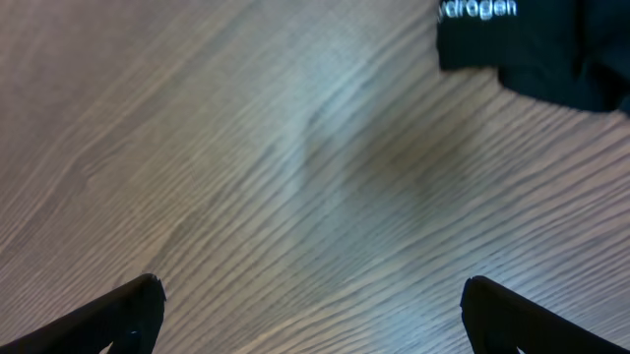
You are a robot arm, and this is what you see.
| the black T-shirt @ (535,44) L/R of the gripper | Right. |
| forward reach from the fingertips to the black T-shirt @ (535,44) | 12.9 centimeters. |
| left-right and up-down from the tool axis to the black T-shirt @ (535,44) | Right: 13.0 centimeters, then up: 6.4 centimeters. |
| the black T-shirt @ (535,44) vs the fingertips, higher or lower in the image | Higher. |
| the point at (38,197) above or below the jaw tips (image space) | Above. |
